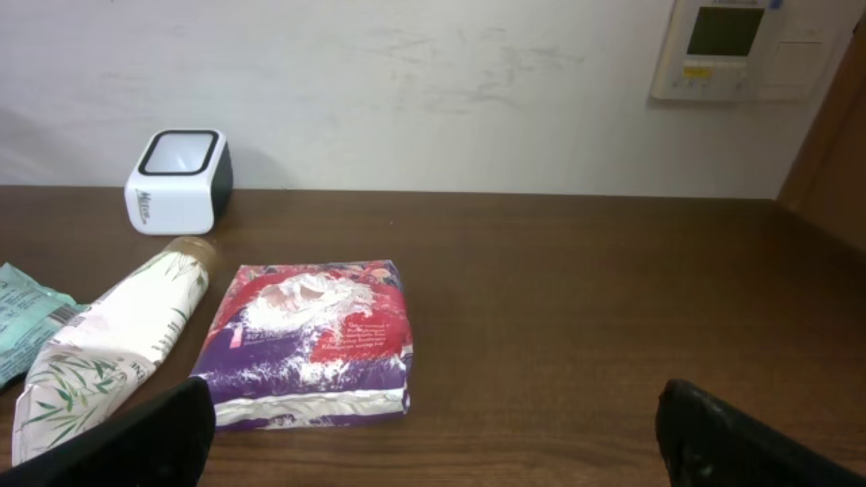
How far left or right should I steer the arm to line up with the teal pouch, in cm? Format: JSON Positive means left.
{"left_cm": 28.5}
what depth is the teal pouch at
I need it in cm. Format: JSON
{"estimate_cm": 31.5}
